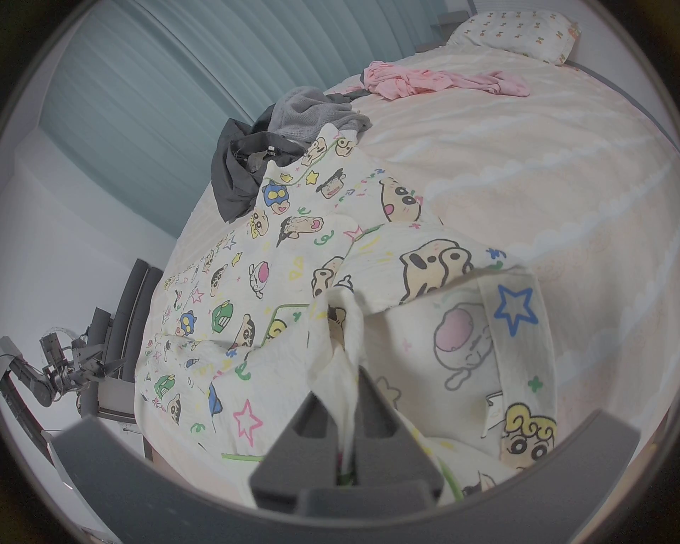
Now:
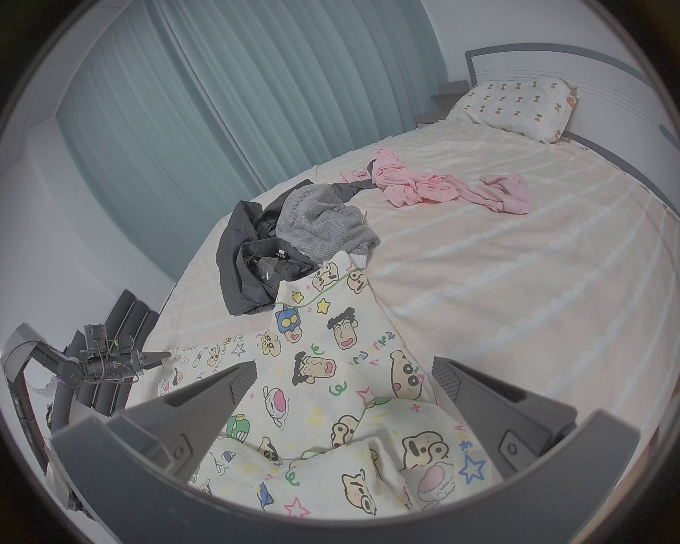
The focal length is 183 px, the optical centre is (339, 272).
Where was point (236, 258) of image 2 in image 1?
[226, 157]
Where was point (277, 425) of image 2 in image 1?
[258, 297]
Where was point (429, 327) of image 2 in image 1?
[424, 164]
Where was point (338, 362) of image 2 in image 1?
[326, 218]
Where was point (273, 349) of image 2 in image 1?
[261, 227]
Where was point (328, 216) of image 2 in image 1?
[316, 106]
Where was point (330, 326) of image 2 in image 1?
[319, 190]
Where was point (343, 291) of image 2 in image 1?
[331, 159]
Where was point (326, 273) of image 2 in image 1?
[314, 149]
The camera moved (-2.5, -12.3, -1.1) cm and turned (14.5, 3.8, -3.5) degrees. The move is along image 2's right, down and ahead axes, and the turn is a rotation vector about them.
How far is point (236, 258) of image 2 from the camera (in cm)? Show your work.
In image 1: (226, 157)
Lens distortion: too large to triangulate
Depth ≈ 31.0 cm
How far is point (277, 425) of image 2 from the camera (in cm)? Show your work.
In image 1: (258, 297)
Lens distortion: too large to triangulate
Depth ≈ 17.9 cm
